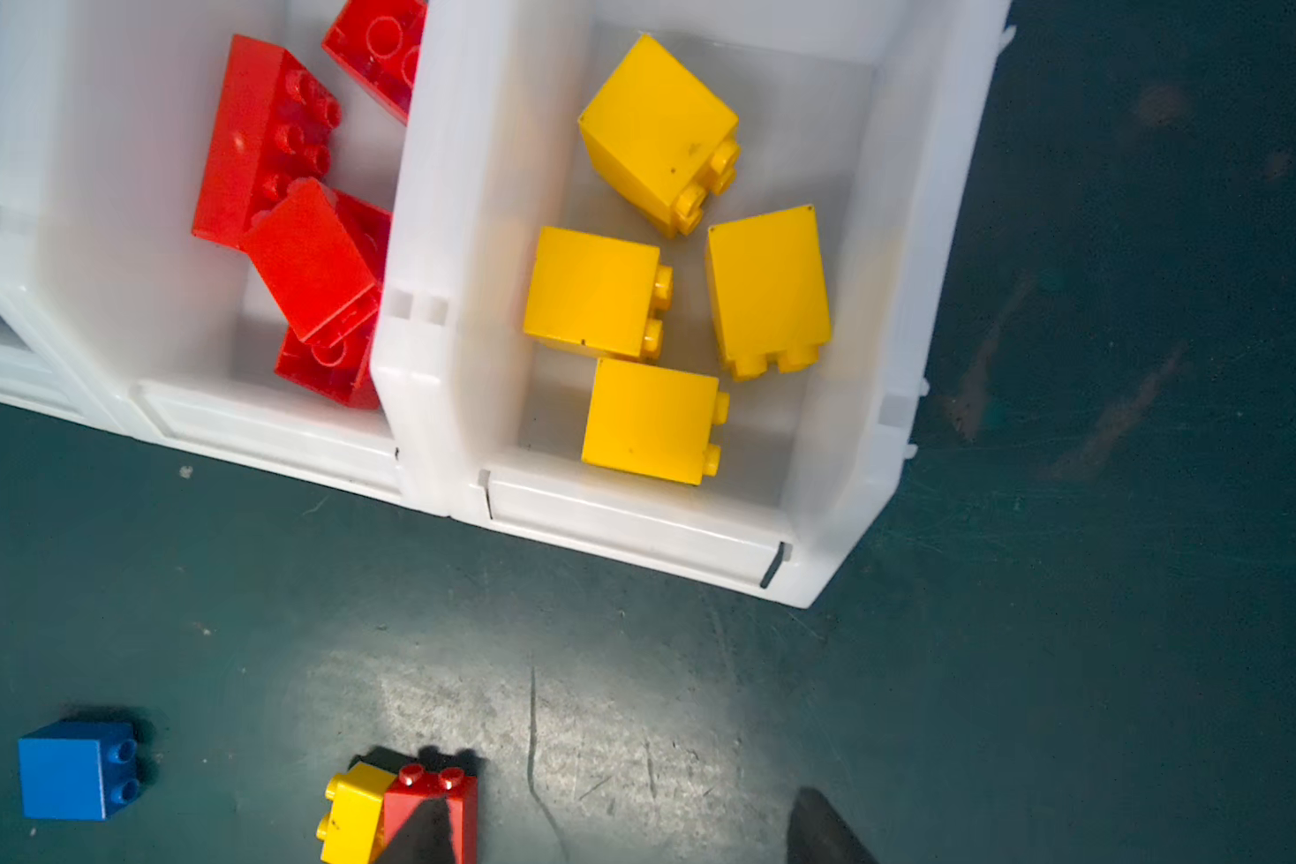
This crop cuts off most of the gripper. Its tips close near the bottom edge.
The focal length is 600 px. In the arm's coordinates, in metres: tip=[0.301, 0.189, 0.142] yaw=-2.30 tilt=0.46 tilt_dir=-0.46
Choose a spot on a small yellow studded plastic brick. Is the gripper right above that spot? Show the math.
Small yellow studded plastic brick: pixel (599, 292)
Spot straight below the gripper: (644, 628)
Error right in the picture ≈ -0.012 m
Error up in the picture ≈ 0.108 m
Picture right, in the arm's axes = (cos(yaw), sin(yaw)) = (cos(-2.30), sin(-2.30)) = (-0.666, -0.746)
Picture up, in the arm's axes = (-sin(yaw), cos(yaw)) = (0.746, -0.666)
Move = error right × picture right + error up × picture up = -0.012 × (-0.666, -0.746) + 0.108 × (0.746, -0.666) = (0.089, -0.063) m
New position = tip + move = (0.301, 0.189) + (0.089, -0.063) = (0.390, 0.126) m
Distance to move = √(0.089² + (-0.063)²) = 0.109 m
Lined up (within 0.02 m)? 0.109 ≥ 0.02, so no
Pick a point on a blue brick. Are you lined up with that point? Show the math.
Blue brick: pixel (76, 755)
Spot straight below the gripper: (644, 628)
Error right in the picture ≈ -0.228 m
Error up in the picture ≈ -0.051 m
Picture right, in the arm's axes = (cos(yaw), sin(yaw)) = (cos(-2.30), sin(-2.30)) = (-0.666, -0.746)
Picture up, in the arm's axes = (-sin(yaw), cos(yaw)) = (0.746, -0.666)
Move = error right × picture right + error up × picture up = -0.228 × (-0.666, -0.746) + (-0.051) × (0.746, -0.666) = (0.114, 0.204) m
New position = tip + move = (0.301, 0.189) + (0.114, 0.204) = (0.415, 0.393) m
Distance to move = √(0.114² + 0.204²) = 0.234 m
Lined up (within 0.02 m)? 0.234 ≥ 0.02, so no
